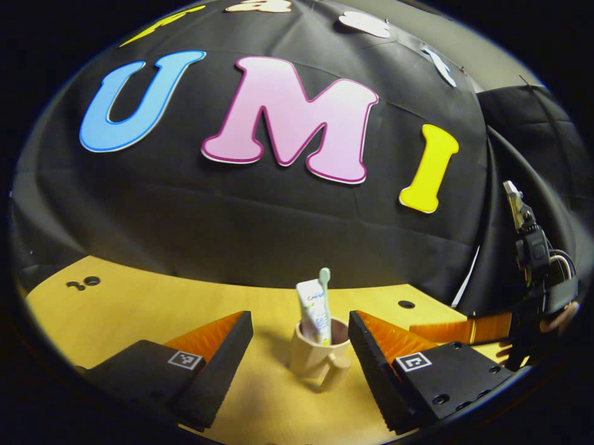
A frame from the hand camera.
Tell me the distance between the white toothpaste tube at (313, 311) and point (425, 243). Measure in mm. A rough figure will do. That's roughly 501 mm.
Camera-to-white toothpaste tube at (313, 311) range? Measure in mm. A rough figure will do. 220 mm or so.
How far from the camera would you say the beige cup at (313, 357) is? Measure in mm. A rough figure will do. Close to 190 mm.
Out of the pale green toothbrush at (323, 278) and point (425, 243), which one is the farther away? Looks like point (425, 243).
